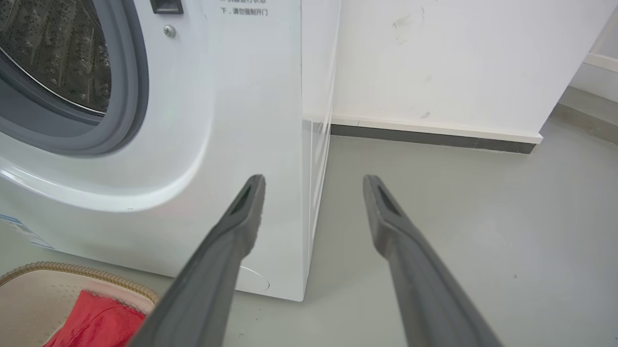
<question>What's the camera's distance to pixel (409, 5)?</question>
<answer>Approximately 61.0 centimetres.</answer>
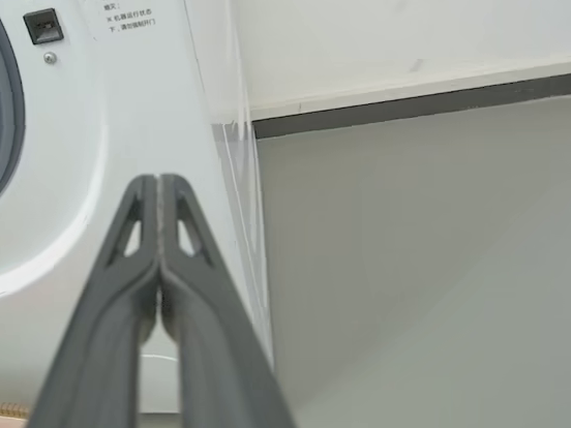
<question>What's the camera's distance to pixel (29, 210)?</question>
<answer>Approximately 40.6 centimetres.</answer>
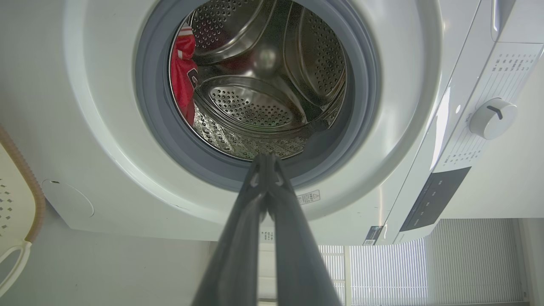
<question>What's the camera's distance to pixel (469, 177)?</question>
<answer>Approximately 36.8 centimetres.</answer>
